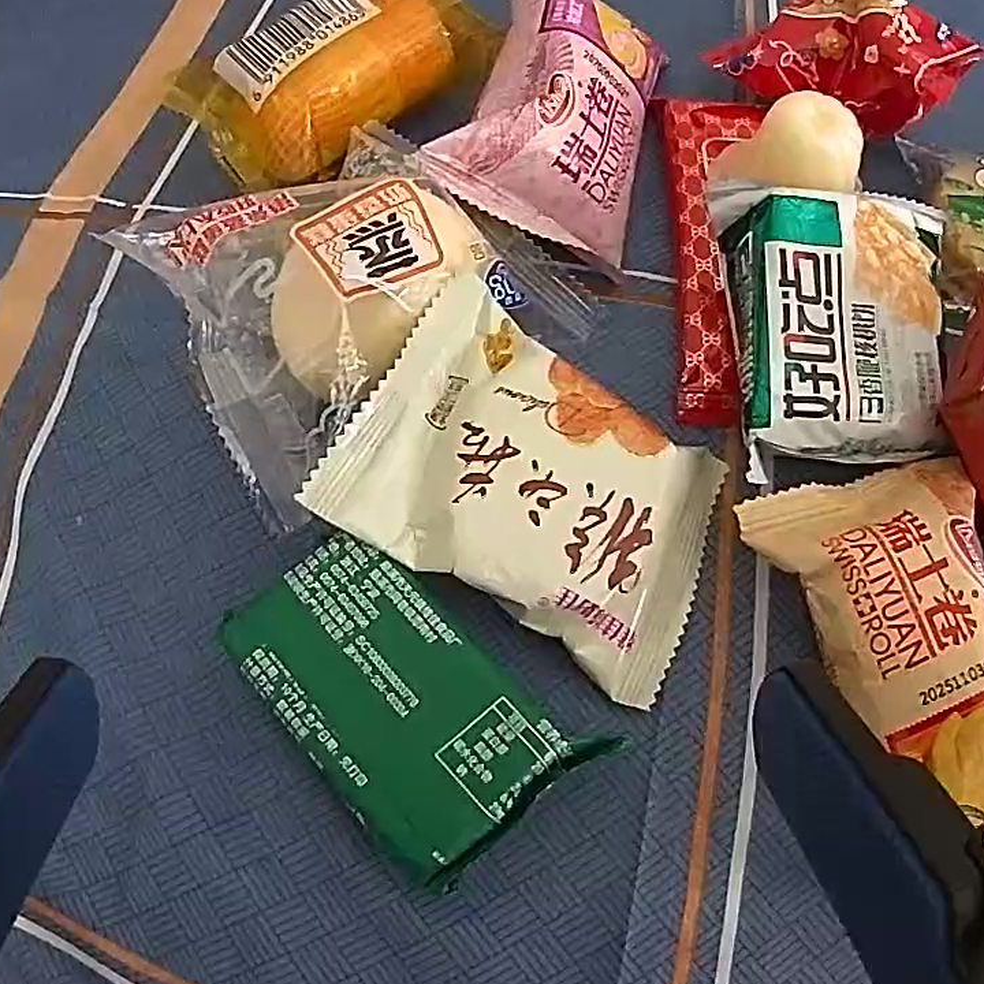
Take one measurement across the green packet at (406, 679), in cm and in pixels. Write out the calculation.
Physical size: about 7.1 cm
Edge pixels: (304, 557), (520, 815)
Size in the image = sqrt((520 - 304)^2 + (815 - 557)^2) = 336 px
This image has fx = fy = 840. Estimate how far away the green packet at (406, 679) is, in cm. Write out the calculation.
Distance from the camera = focal length * physical size / size in the image = 840 * 7.1 / 336 = 17.8 cm
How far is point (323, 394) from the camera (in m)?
0.181
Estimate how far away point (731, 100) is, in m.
0.256
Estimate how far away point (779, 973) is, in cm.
14.7
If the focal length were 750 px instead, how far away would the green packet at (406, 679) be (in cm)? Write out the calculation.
Distance from the camera = focal length * physical size / size in the image = 750 * 7.1 / 336 = 15.8 cm
